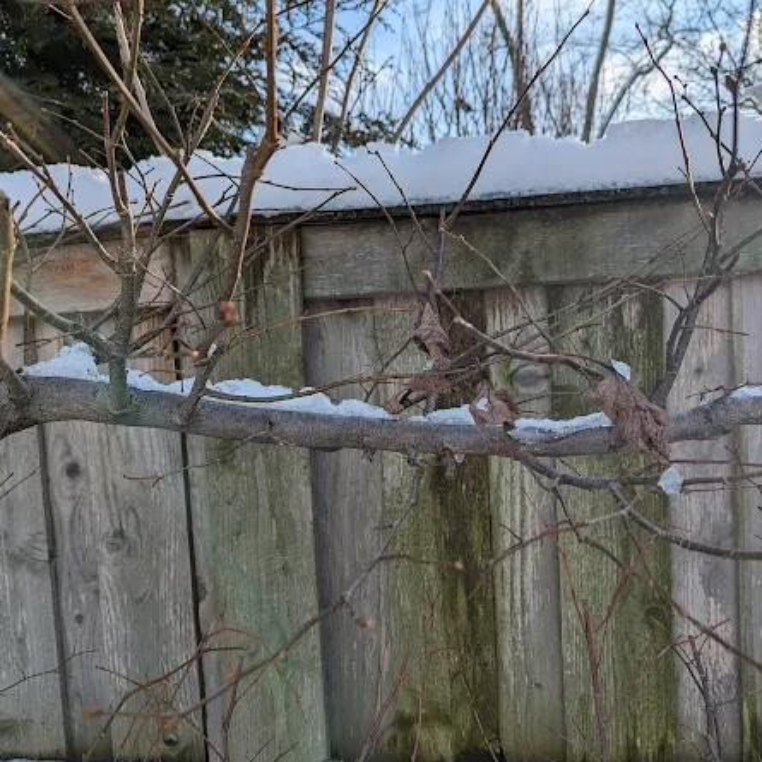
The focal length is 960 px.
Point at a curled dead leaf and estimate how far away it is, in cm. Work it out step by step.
Pixel: (634, 416)
Opposite edges: (601, 381), (668, 459)
Size in pixels = √((668 − 601)² + (459 − 381)²) = 103 px
True size ≈ 8.0 cm
Depth = focal length × true size / size in pixels = 960 × 8.0 / 103 = 74.6 cm
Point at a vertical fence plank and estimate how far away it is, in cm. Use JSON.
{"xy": [264, 562], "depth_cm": 112.0}
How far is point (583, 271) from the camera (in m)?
1.07
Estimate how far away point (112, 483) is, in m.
1.23
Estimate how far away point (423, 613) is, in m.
1.14
